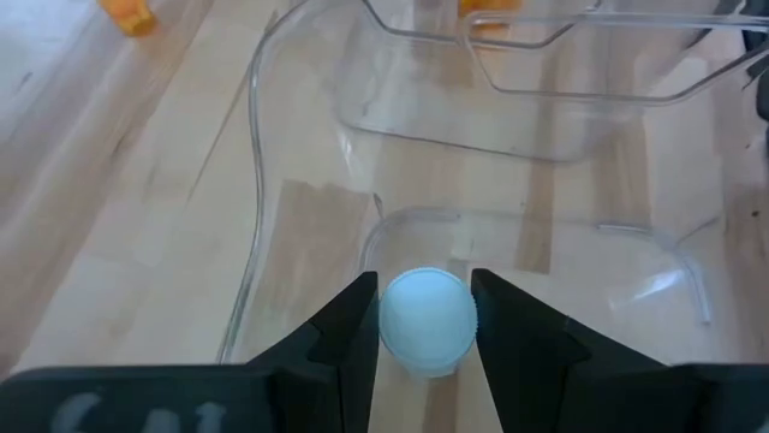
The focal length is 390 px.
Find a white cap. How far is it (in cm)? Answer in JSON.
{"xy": [428, 314], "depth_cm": 9.9}
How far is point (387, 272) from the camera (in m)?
0.176
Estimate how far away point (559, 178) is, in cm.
18.9
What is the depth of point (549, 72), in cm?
21.5
